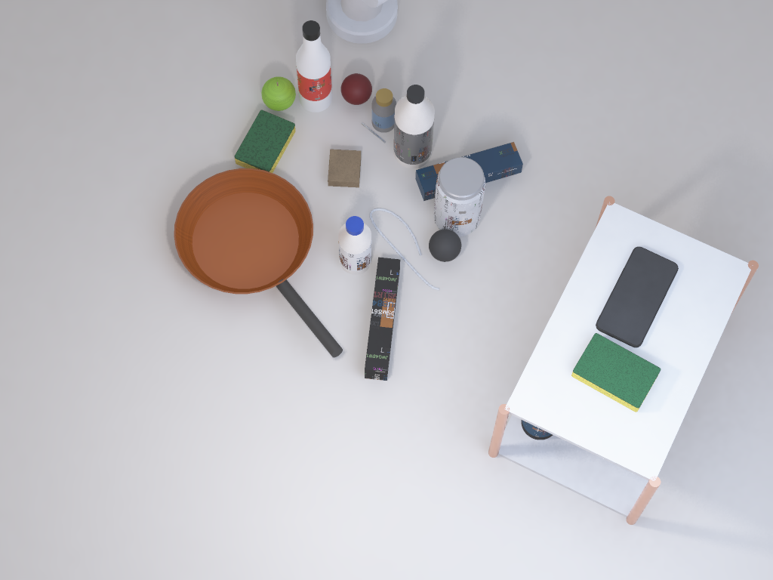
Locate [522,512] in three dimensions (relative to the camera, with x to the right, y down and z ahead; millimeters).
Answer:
(221, 361, 2464)

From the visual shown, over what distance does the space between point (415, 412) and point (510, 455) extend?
17.3cm

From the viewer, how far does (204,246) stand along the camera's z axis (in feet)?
8.66

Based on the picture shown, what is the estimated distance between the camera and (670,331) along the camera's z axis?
7.711 feet

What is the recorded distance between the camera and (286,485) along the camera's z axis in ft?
8.13

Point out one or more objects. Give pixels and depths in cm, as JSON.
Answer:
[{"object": "box", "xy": [382, 319], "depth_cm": 254.7}]

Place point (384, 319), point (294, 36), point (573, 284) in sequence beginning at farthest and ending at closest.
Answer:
1. point (294, 36)
2. point (384, 319)
3. point (573, 284)

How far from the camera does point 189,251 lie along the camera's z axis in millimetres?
2625

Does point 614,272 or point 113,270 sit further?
point 113,270

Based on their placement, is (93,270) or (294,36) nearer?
(93,270)

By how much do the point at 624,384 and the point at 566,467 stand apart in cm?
25.4

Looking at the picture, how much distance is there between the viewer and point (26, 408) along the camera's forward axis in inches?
99.44

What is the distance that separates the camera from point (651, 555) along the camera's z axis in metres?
2.44

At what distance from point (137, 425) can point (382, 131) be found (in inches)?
27.10

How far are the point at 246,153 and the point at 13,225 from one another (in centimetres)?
42.6

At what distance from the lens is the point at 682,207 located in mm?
2684

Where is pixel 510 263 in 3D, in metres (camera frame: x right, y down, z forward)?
(0.216, -0.047, 2.638)

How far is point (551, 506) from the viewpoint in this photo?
97.17 inches
